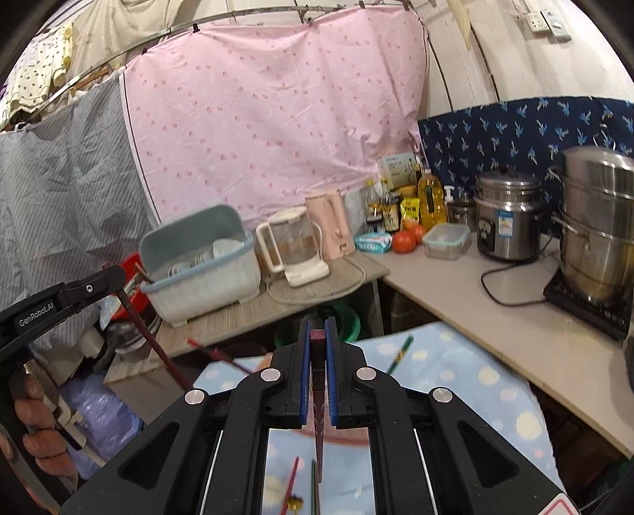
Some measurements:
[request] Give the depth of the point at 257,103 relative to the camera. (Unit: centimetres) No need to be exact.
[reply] 78cm
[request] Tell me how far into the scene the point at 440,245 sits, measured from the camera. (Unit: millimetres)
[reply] 719mm
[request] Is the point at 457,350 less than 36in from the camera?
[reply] Yes
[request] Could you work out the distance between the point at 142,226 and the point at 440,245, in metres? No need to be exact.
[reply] 1.10m
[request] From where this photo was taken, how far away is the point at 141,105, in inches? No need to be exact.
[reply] 24in
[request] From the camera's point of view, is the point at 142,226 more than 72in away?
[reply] No
